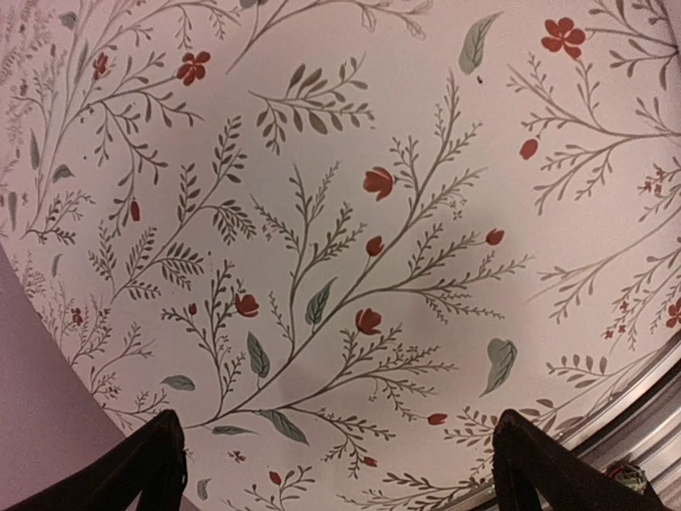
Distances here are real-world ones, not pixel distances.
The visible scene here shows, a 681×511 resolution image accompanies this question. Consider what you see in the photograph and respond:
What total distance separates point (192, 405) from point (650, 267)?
0.793 feet

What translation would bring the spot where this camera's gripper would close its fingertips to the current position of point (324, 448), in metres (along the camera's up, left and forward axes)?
(-0.049, 0.007, 0.075)

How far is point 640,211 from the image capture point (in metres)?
0.111

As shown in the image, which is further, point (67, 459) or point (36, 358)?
point (36, 358)

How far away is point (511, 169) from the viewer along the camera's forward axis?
0.124 metres

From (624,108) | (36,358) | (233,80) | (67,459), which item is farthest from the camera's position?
(36,358)

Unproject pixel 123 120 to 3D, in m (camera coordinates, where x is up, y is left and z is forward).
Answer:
(0.069, 0.115, 0.164)

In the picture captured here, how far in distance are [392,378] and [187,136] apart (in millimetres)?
144

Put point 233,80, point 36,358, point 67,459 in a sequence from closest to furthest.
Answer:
point 233,80, point 67,459, point 36,358

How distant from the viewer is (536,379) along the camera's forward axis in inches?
5.28

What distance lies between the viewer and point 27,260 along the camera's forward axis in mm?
213

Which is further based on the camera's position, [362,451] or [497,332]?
[362,451]

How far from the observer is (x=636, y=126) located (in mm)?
105

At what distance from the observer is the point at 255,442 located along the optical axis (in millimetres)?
178

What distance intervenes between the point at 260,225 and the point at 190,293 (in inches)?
2.11

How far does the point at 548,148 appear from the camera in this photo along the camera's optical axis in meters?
0.118

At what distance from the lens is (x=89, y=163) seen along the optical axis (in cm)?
17.6

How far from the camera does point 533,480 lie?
0.067m

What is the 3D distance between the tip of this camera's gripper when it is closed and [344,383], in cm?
6.5

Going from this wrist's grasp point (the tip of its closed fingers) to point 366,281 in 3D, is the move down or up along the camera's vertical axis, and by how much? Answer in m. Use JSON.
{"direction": "up", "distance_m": 0.040}

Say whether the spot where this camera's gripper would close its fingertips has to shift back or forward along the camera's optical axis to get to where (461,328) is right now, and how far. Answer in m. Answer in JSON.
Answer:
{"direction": "forward", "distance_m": 0.047}

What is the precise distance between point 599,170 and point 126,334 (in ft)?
0.838

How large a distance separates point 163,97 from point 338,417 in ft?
0.586

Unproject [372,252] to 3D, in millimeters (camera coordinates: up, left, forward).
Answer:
(-1, -14, 143)

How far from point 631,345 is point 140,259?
244 millimetres

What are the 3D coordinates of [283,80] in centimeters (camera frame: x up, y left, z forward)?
(7.1, 2.2, 13.9)

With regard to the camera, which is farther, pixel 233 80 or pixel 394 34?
pixel 233 80
